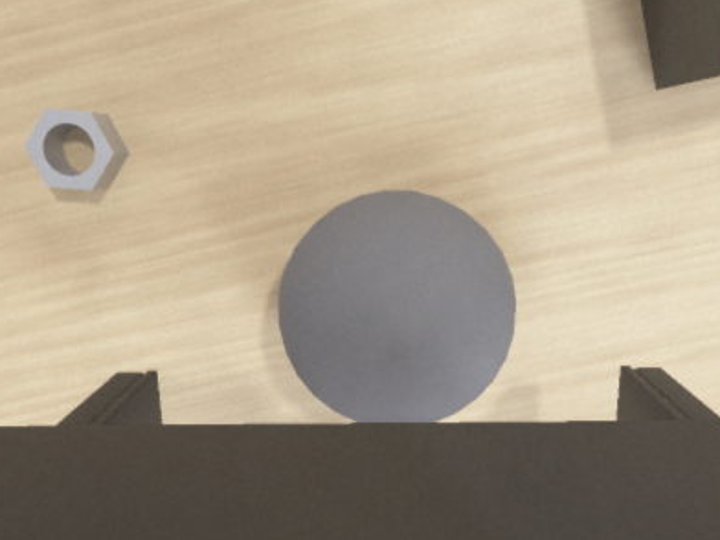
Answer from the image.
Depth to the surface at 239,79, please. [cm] about 16.2 cm
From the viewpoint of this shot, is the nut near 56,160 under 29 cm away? yep
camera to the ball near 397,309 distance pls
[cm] about 11.6 cm
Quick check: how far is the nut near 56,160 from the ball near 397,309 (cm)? about 10.3 cm
